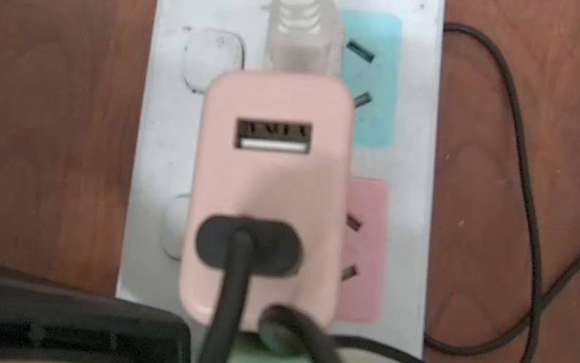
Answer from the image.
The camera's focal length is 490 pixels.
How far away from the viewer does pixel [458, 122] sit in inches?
6.4
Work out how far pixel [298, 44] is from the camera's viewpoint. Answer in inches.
4.4
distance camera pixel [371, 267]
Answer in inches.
4.7
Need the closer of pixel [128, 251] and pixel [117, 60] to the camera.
pixel [128, 251]
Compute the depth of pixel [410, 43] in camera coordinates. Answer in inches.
5.2
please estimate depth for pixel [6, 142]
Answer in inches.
6.1
